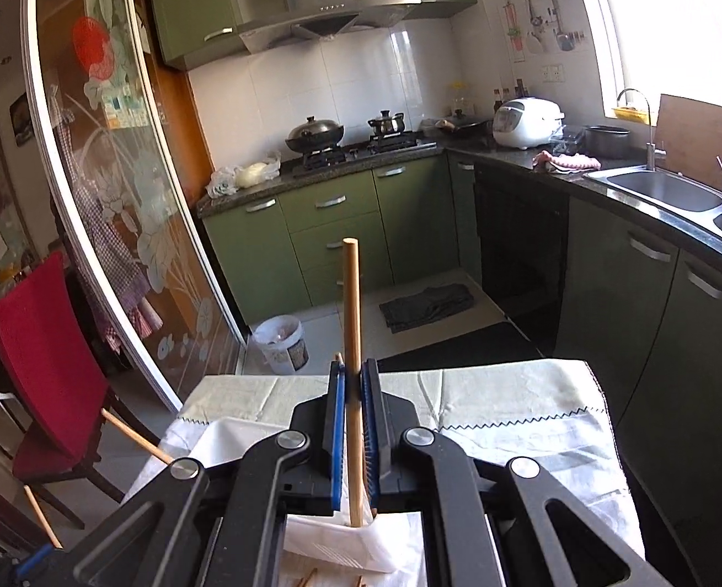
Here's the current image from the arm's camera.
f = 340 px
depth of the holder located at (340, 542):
16.8cm
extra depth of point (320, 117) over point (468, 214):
26.6cm
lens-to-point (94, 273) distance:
66.1cm
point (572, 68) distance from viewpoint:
104.5cm
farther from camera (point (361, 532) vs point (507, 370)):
Point (507, 370)
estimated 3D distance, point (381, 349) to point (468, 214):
77.5cm
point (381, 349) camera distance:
158.0cm
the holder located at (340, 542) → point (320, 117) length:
208.9cm
